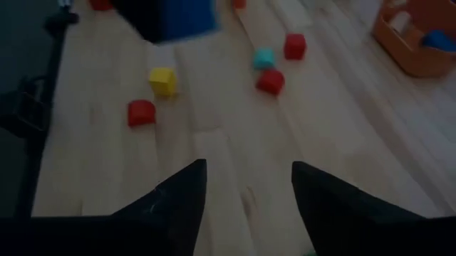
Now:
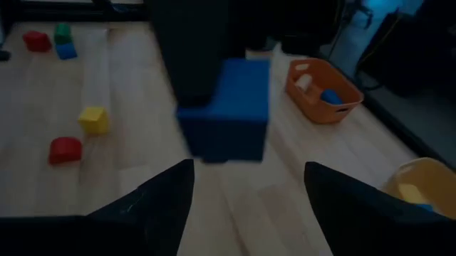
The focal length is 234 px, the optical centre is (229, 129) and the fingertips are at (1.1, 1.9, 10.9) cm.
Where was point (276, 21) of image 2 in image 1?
out of view
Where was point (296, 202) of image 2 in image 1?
[388, 171]
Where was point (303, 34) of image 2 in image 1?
out of view
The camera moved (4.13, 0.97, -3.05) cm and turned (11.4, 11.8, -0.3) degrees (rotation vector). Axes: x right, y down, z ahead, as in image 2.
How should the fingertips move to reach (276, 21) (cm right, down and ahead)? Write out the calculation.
In image 1: out of view, so can't triangulate
Depth by eye ≈ 16.0 cm
Right of the camera = (x - centre x) × depth / focal length = (276 - 229) × 16.0 / 234 = 3.2 cm
Down from the camera = (y - centre y) × depth / focal length = (21 - 129) × 16.0 / 234 = -7.4 cm
From the fingertips = (right, down, depth) - fingertips = (3.2, -7.4, 16.0) - (1.1, 1.9, 10.9) = (2.1, -9.3, 5.1) cm
Between the fingers? no
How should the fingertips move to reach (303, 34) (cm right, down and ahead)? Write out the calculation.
In image 1: out of view, so can't triangulate
Depth by eye ≈ 16.2 cm
Right of the camera = (x - centre x) × depth / focal length = (303 - 229) × 16.2 / 234 = 5.1 cm
Down from the camera = (y - centre y) × depth / focal length = (34 - 129) × 16.2 / 234 = -6.6 cm
From the fingertips = (right, down, depth) - fingertips = (5.1, -6.6, 16.2) - (1.1, 1.9, 10.9) = (4.0, -8.5, 5.3) cm
Between the fingers? no
